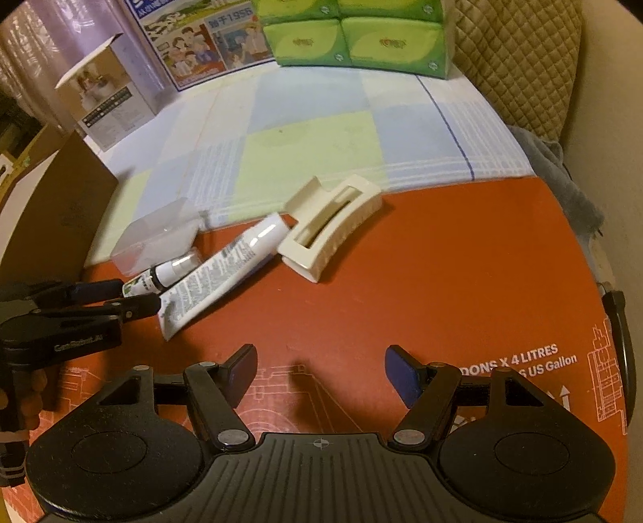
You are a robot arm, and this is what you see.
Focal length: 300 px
> Please report the distance between the lens and point x=245, y=365.
~11.8 cm.
> Please report the distance between the lens and point x=229, y=157.
~31.1 cm.
> Please report the distance between the lens and point x=461, y=60.
~41.5 cm.
> Please report the distance between the lens and point x=518, y=56.
~38.8 cm.
> Please report the distance between the lens and point x=513, y=104.
~48.7 cm.
